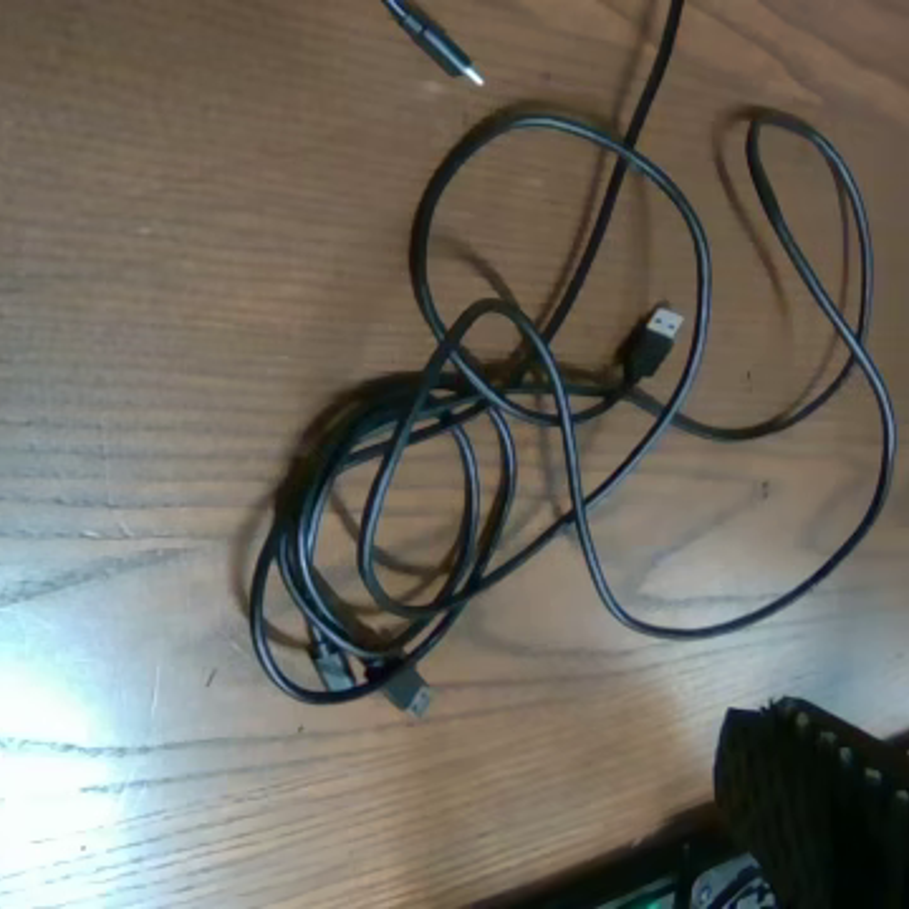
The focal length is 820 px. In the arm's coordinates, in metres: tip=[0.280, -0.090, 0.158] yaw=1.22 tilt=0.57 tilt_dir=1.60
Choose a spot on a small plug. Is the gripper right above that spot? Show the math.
Small plug: at (435, 41)
Where the gripper would land: (50, 441)
Error right in the image ≈ 0.125 m
Error up in the image ≈ 0.119 m
Image right, in the arm's axes = (cos(yaw), sin(yaw)) = (cos(1.22), sin(1.22)) = (0.344, 0.939)
Image up, in the arm's axes = (-sin(yaw), cos(yaw)) = (-0.939, 0.344)
Move = error right · image right + error up · image up = 0.125 · (0.344, 0.939) + 0.119 · (-0.939, 0.344) = (-0.069, 0.158) m
Goal = tip + move = (0.280, -0.090) + (-0.069, 0.158) = (0.211, 0.068) m
Distance to move = √((-0.069)² + 0.158²) = 0.172 m
Lined up (within 0.02 m)? 0.172 ≥ 0.02, so no
